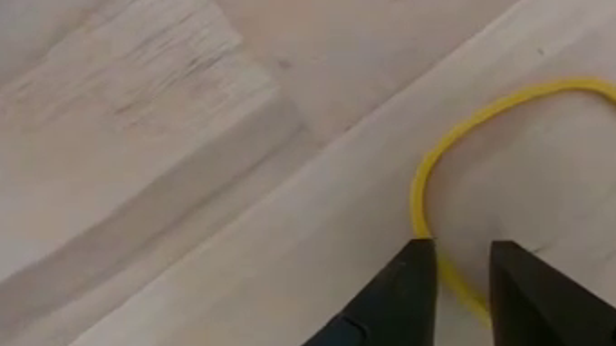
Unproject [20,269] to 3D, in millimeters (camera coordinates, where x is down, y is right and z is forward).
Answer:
(18, -54, 120)

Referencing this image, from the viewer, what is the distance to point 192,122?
0.11 metres

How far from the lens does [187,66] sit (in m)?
0.11

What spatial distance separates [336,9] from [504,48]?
1.24 inches

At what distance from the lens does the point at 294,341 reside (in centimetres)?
11.2

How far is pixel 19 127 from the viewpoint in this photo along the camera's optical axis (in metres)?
0.12

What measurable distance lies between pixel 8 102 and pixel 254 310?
2.40 inches

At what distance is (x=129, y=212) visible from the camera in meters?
0.12

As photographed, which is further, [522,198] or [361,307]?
[522,198]

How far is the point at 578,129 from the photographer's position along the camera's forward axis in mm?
100

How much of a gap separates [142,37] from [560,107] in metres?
0.08

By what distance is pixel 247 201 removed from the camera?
0.11 metres

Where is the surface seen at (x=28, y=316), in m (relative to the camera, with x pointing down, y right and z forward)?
(0.027, -0.053, 0.121)

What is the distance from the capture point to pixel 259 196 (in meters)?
0.11

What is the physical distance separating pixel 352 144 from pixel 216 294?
0.125 feet

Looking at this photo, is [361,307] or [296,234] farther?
[296,234]

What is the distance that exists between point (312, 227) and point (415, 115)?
2.8 cm

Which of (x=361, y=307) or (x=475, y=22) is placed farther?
(x=475, y=22)

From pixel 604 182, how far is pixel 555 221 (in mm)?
11

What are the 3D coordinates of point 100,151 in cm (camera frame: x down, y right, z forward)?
(-0.4, -3.8, 11.6)

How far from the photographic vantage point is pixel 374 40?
4.18 inches
